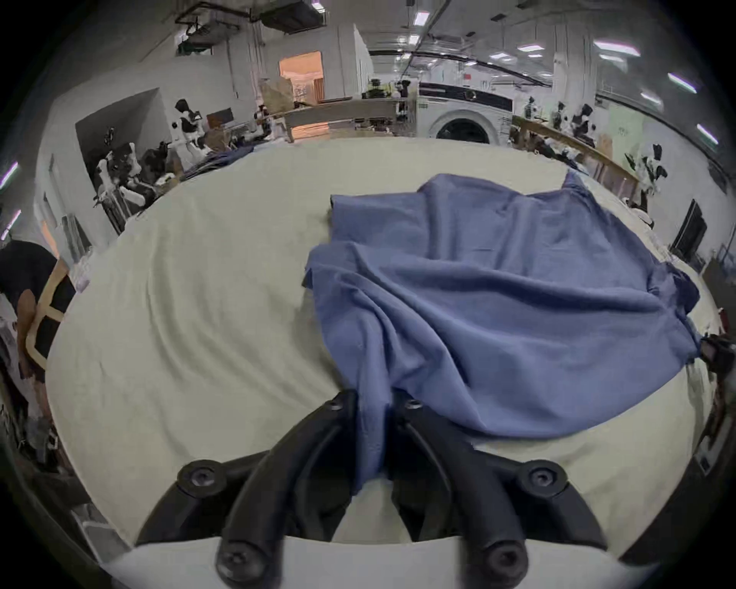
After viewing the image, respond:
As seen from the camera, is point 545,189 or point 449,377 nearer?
point 449,377

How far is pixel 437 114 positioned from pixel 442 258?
4.040 ft

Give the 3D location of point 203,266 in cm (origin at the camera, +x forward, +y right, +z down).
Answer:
(20.8, -19.4, -3.4)

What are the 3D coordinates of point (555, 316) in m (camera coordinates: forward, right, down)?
(0.157, 0.177, 0.021)

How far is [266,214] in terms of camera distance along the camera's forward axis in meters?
0.27

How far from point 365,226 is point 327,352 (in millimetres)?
129

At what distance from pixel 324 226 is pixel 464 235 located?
162 millimetres

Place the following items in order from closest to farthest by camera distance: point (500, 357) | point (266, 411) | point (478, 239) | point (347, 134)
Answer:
point (266, 411) → point (500, 357) → point (478, 239) → point (347, 134)

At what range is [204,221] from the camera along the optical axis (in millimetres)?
287

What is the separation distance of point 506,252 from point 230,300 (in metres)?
0.29

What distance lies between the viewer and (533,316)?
162 mm

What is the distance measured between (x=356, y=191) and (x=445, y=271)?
0.20 m

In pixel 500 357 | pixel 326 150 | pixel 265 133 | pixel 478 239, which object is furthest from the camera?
pixel 265 133

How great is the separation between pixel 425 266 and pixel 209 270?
22.8cm

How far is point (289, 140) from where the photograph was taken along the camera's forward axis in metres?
1.31

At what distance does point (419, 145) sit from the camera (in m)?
0.55

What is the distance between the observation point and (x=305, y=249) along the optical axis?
213 millimetres

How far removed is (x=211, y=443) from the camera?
0.10m

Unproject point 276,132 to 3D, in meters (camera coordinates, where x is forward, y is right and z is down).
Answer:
(2.750, -1.514, -2.701)

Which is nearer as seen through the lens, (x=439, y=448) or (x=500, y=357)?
(x=439, y=448)

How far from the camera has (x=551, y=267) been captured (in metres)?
0.20

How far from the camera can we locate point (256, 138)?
261.7cm

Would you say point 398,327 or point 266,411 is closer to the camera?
point 266,411
